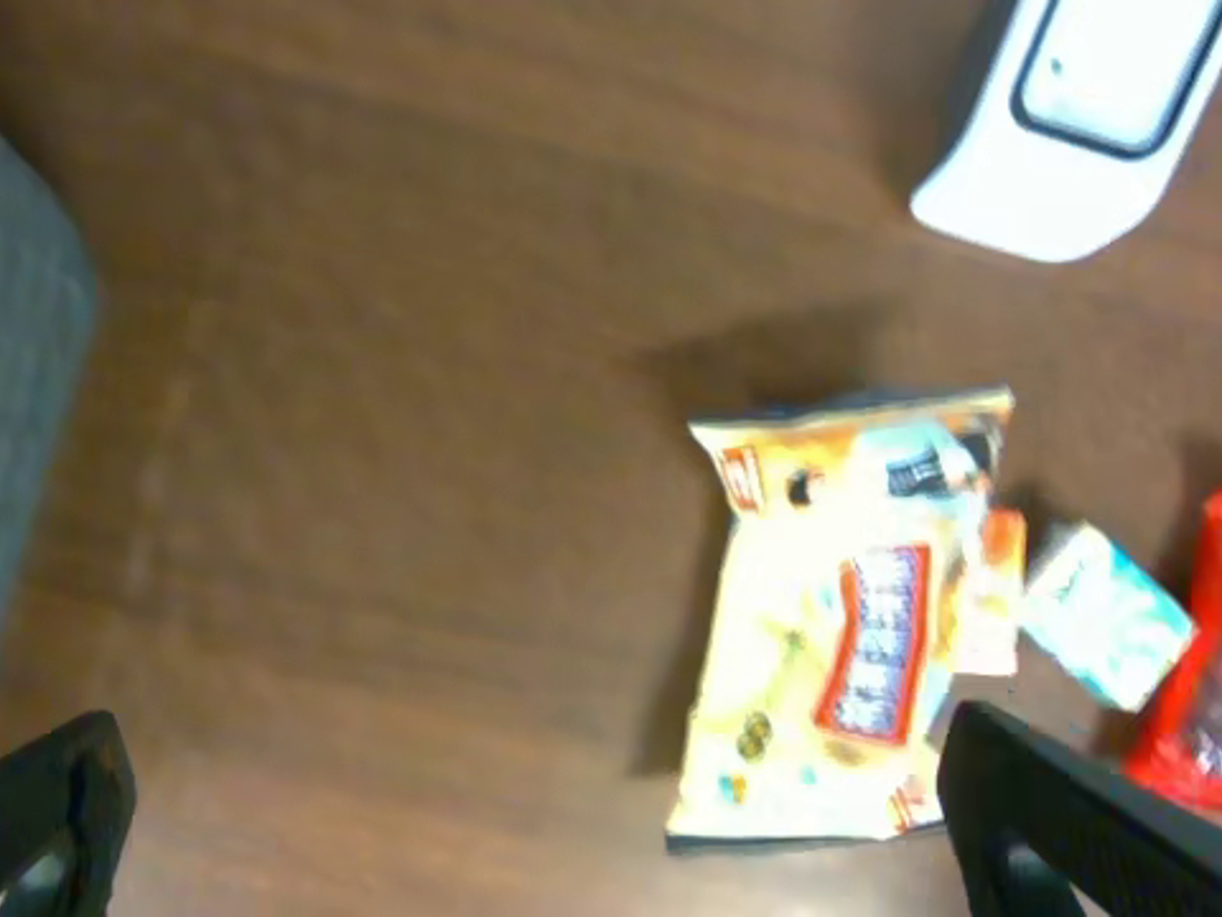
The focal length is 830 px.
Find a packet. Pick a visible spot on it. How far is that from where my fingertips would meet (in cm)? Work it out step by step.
Where the fingertips would meet: pixel (535, 753), depth ≈ 9.5 cm
Packet: pixel (859, 480), depth ≈ 34.2 cm
Forward = object depth - fingertip depth = 34.2 - 9.5 = 24.7 cm
Right of the fingertips ≈ 13.1 cm
Down from the fingertips ≈ -2.6 cm
Total distance = sqrt(forward^2 + right^2 + down^2) = sqrt(24.7^2 + 13.1^2 + (-2.6)^2) = 28.1 cm
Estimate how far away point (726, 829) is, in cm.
35.4
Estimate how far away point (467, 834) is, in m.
0.39
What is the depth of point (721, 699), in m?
0.38
